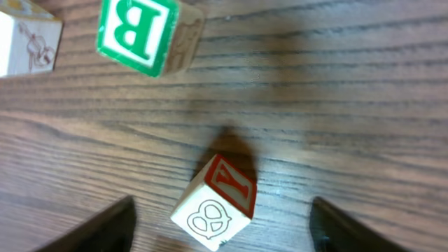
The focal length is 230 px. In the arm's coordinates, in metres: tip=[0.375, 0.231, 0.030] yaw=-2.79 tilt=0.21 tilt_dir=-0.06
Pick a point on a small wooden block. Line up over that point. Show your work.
Small wooden block: pixel (31, 28)
Where the gripper would land: (225, 196)
Error right in the image ≈ -0.097 m
Error up in the image ≈ 0.072 m
Image right, in the arm's axes = (cos(yaw), sin(yaw)) = (cos(-2.79), sin(-2.79)) = (-0.939, -0.344)
Image up, in the arm's axes = (-sin(yaw), cos(yaw)) = (0.344, -0.939)
Move = error right · image right + error up · image up = -0.097 · (-0.939, -0.344) + 0.072 · (0.344, -0.939) = (0.116, -0.034) m
Goal = tip + move = (0.375, 0.231) + (0.116, -0.034) = (0.491, 0.197) m
Length of the move = √(0.116² + (-0.034)²) = 0.121 m
Already lined up (within 0.02 m)? 0.121 ≥ 0.02, so no
